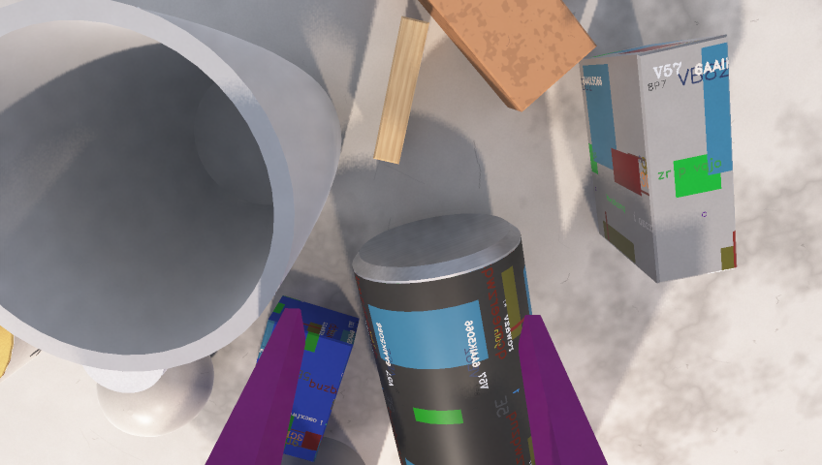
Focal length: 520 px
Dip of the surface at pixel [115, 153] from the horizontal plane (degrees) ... 87
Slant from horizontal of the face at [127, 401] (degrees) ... 11
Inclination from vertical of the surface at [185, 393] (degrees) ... 37
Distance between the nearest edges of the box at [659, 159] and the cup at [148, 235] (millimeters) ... 108
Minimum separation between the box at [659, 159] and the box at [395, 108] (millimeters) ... 71
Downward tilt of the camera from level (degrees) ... 73
